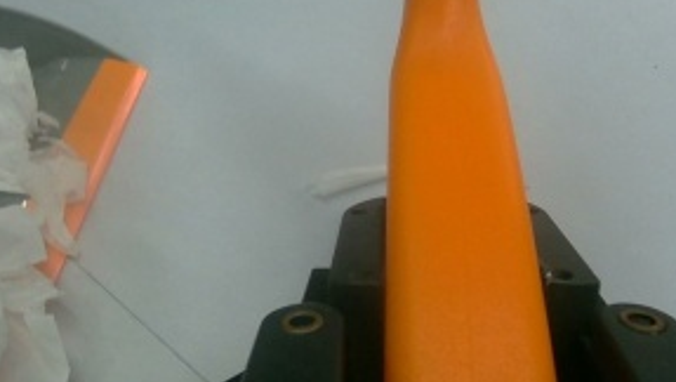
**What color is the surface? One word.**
White

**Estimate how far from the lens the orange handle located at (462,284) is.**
7.3 centimetres

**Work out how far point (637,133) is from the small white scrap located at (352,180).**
11.0 centimetres

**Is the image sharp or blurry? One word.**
Blurry

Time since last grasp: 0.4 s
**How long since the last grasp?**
0.4 s

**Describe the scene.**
A black gripper sits at the bottom of the view with a long orange object between its sides, over a pale surface. On the left is a dark grey object with an orange edge and crumpled white tissue-like pieces. A small white scrap lies on the surface, partly hidden behind the orange object.

